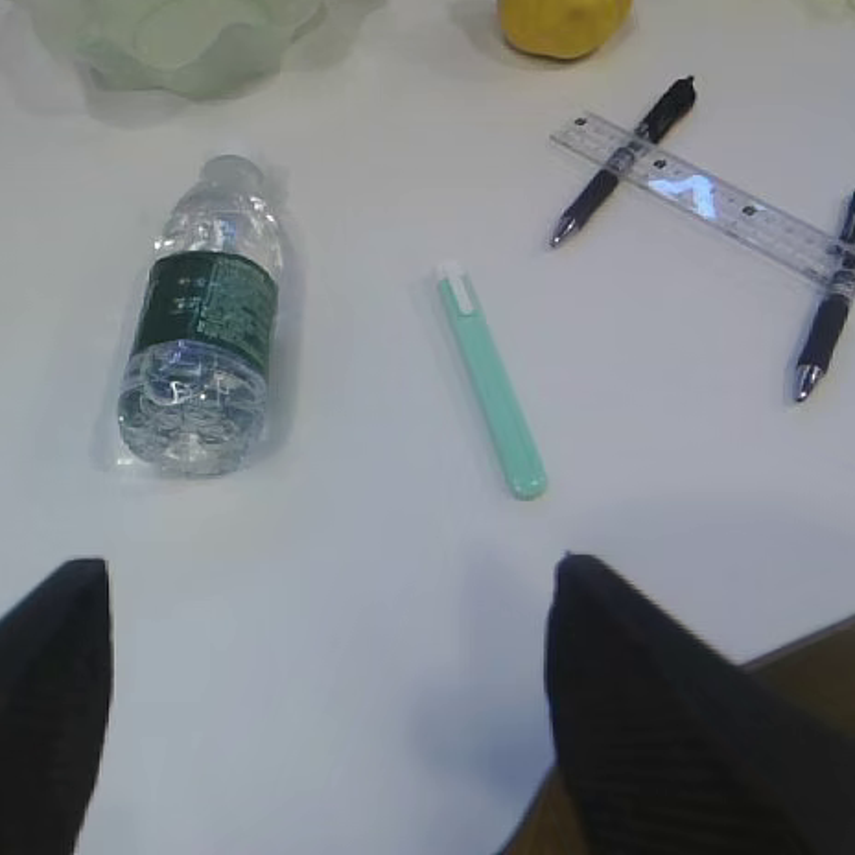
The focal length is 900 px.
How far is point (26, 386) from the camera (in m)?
0.437
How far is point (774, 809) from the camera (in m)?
0.067
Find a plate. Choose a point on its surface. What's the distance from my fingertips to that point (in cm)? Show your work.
Where the fingertips would meet: pixel (328, 620), depth ~ 12.0 cm
Plate: pixel (166, 15), depth ~ 60.6 cm
Ahead = object depth - fingertip depth = 60.6 - 12.0 = 48.6 cm
Right of the fingertips ~ -9.8 cm
Down from the fingertips ~ -27.5 cm
Distance = sqrt(ahead**2 + right**2 + down**2) = sqrt(48.6**2 + (-9.8)**2 + (-27.5)**2) = 56.7 cm
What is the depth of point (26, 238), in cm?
49.9
